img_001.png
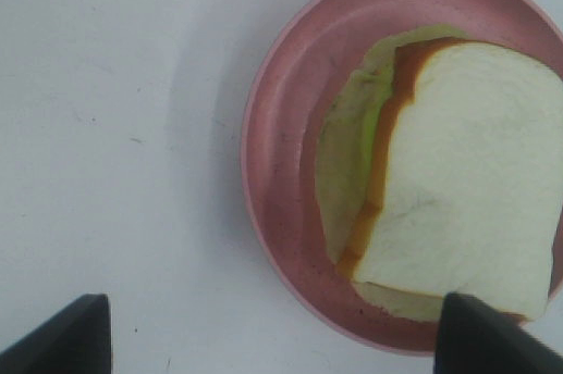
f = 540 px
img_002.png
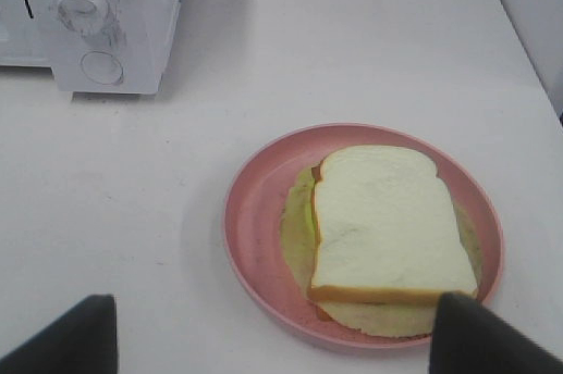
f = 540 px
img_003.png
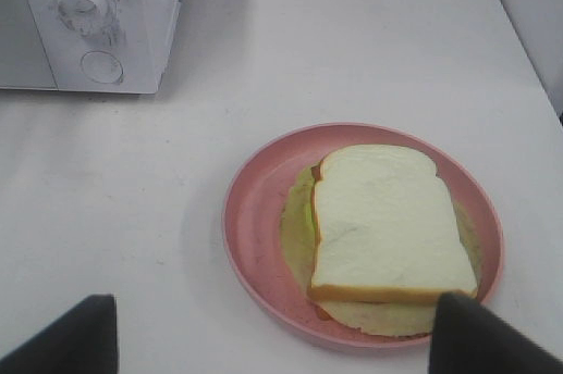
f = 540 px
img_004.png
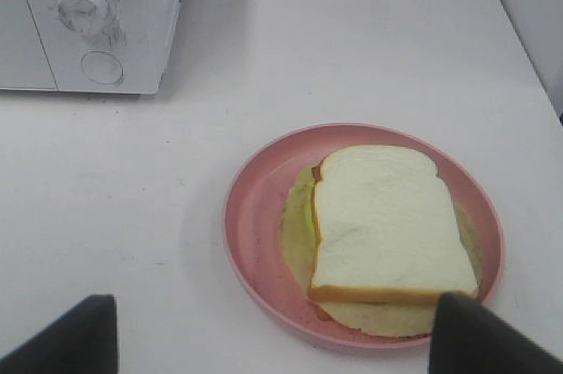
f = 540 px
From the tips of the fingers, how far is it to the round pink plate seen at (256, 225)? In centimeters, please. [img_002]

Roughly 30.8 cm

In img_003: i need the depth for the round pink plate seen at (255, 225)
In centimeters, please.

Roughly 42.8 cm

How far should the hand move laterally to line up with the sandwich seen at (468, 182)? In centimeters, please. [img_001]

9.8 cm right

